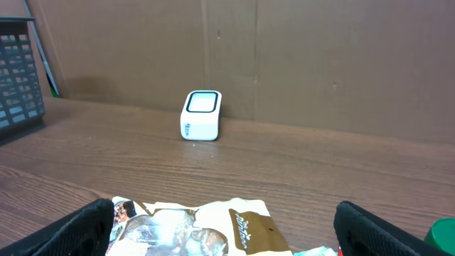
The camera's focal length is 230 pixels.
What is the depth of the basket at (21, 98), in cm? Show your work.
Actual size ≈ 26.0 cm
Opposite edges: (22, 18), (22, 126)
Apparent size = 126 - 18 = 108 px
Distance = focal length · actual size / apparent size = 230 · 26.0 / 108 = 55.4 cm
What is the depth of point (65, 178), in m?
0.43
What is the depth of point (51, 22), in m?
0.81
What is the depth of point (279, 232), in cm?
28.3
